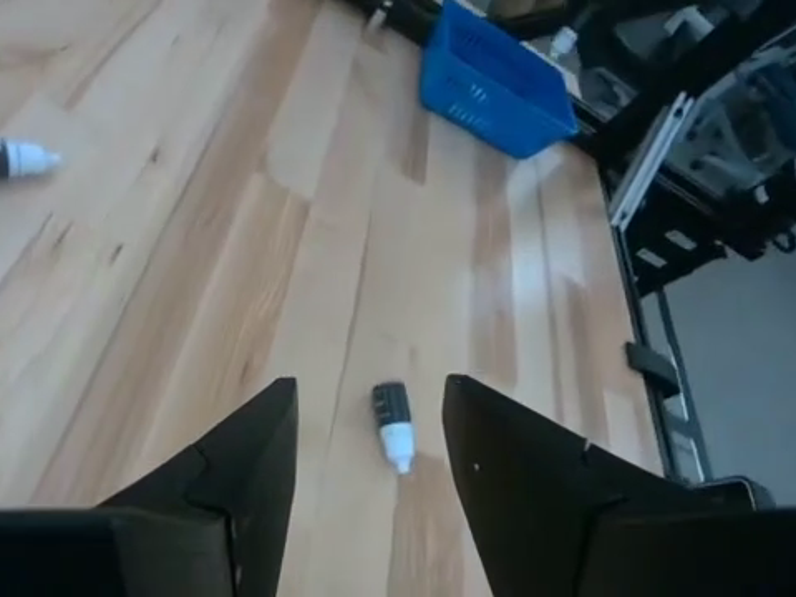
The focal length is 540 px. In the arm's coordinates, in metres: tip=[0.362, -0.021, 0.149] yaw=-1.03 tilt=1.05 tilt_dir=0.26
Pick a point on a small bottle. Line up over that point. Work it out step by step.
Small bottle: pixel (388, 392)
Where the gripper would land: (185, 552)
Gap right in the picture ≈ 0.097 m
Gap up in the picture ≈ 0.090 m
Picture right, in the arm's axes = (cos(yaw), sin(yaw)) = (cos(-1.03), sin(-1.03)) = (0.515, -0.857)
Picture up, in the arm's axes = (-sin(yaw), cos(yaw)) = (0.857, 0.515)
Move = gap right × picture right + gap up × picture up = 0.097 × (0.515, -0.857) + 0.090 × (0.857, 0.515) = (0.127, -0.037) m
New position = tip + move = (0.362, -0.021) + (0.127, -0.037) = (0.489, -0.058) m
Distance to move = √(0.127² + (-0.037)²) = 0.132 m
Lined up already (within 0.02 m)? 0.132 ≥ 0.02, so no
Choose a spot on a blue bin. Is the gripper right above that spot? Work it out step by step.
Blue bin: pixel (493, 88)
Where the gripper would land: (185, 552)
Gap right in the picture ≈ 0.195 m
Gap up in the picture ≈ 0.388 m
Picture right, in the arm's axes = (cos(yaw), sin(yaw)) = (cos(-1.03), sin(-1.03)) = (0.515, -0.857)
Picture up, in the arm's axes = (-sin(yaw), cos(yaw)) = (0.857, 0.515)
Move = gap right × picture right + gap up × picture up = 0.195 × (0.515, -0.857) + 0.388 × (0.857, 0.515) = (0.433, 0.033) m
New position = tip + move = (0.362, -0.021) + (0.433, 0.033) = (0.795, 0.012) m
Distance to move = √(0.433² + 0.033²) = 0.434 m
Lined up (within 0.02 m)? 0.434 ≥ 0.02, so no
